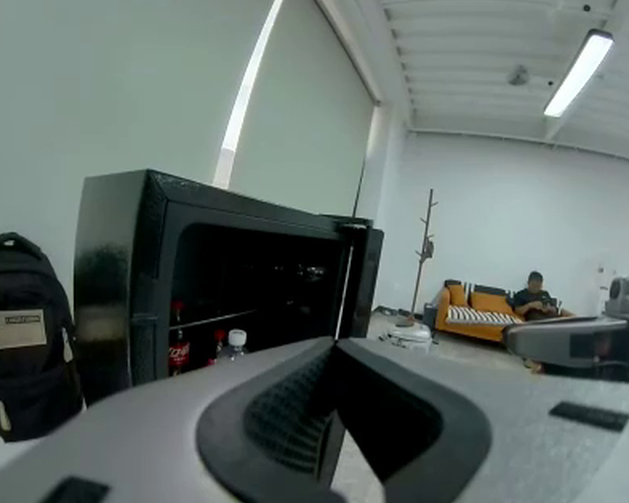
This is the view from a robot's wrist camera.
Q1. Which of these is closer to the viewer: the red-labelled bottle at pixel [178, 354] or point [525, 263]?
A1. The red-labelled bottle at pixel [178, 354] sits closer.

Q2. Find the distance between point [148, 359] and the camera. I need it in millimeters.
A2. 176 millimeters, roughly.

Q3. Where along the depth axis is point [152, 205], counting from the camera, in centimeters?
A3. About 16.1 centimeters.

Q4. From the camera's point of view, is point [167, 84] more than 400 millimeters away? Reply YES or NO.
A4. YES

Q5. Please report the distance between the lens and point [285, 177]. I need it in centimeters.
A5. Its depth is about 141.4 centimeters.

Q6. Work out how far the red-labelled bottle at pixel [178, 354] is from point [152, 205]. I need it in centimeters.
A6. ~40.7 centimeters

